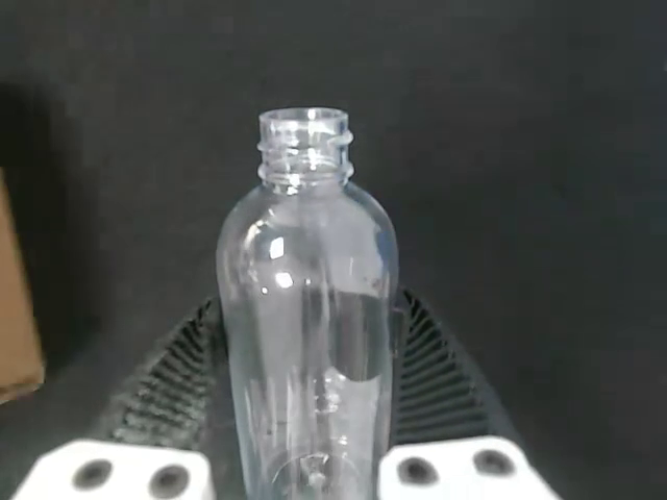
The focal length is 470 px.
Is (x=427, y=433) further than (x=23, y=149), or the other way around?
(x=23, y=149)

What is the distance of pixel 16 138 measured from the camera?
208 millimetres

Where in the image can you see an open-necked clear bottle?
(307,301)

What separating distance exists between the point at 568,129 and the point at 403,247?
0.307 feet

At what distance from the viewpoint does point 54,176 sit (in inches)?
8.19

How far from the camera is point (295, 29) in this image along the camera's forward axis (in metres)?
0.219

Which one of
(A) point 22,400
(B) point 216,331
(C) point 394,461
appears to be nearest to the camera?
(C) point 394,461

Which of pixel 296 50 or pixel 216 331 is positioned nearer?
pixel 216 331

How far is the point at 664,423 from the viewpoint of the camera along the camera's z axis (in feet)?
0.692

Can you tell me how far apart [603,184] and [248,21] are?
0.179 m

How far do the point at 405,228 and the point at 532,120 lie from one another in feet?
0.252

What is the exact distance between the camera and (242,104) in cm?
21.4

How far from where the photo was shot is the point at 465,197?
21.5 centimetres

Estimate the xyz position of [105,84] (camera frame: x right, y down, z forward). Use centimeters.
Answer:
(-9.9, -7.1, 21.2)

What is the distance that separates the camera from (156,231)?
8.20 inches

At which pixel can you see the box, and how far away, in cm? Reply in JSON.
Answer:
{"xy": [16, 313], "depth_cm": 19.1}

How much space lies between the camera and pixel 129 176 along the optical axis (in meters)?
0.209

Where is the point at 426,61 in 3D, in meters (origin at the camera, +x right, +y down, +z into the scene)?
(0.046, -0.085, 0.220)

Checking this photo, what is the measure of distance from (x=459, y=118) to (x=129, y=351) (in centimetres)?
17.9
